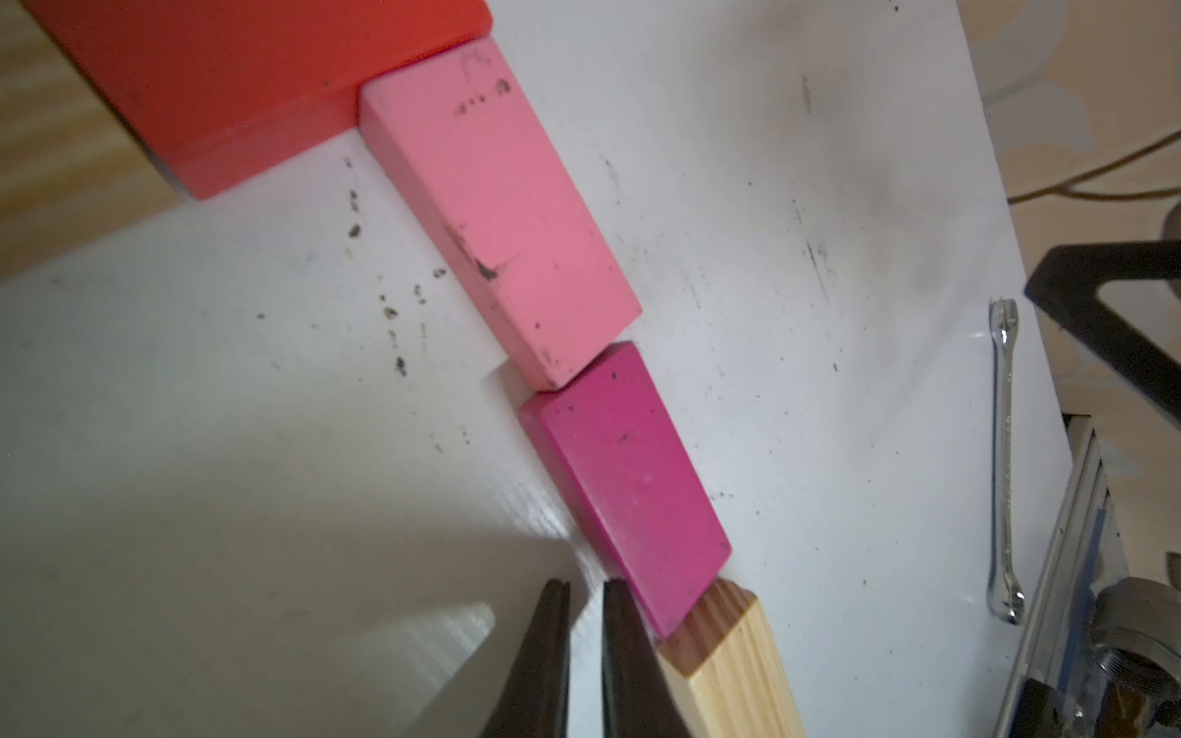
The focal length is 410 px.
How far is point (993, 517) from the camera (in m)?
0.225
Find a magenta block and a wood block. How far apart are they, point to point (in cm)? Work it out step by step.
Magenta block: pixel (627, 486), depth ≈ 9.5 cm
Wood block: pixel (729, 665), depth ≈ 10.7 cm
Gap across the image ≈ 5.4 cm
Depth gap = 10.7 - 9.5 = 1.2 cm
Total distance = √(gap across the image² + depth gap²) = √(5.4² + 1.2²) = 5.5 cm
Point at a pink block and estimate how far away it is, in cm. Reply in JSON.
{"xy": [504, 210], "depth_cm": 8.2}
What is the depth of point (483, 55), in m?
0.081
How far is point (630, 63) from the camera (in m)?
0.112
